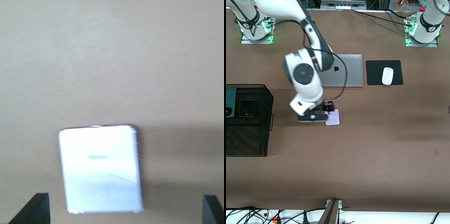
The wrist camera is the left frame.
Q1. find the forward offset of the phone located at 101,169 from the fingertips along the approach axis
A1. 3.8 inches

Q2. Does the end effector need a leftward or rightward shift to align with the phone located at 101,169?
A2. left

